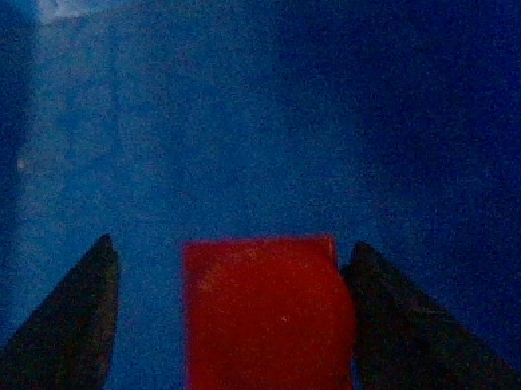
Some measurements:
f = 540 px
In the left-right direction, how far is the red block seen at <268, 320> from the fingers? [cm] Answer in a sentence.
That's 0.5 cm right.

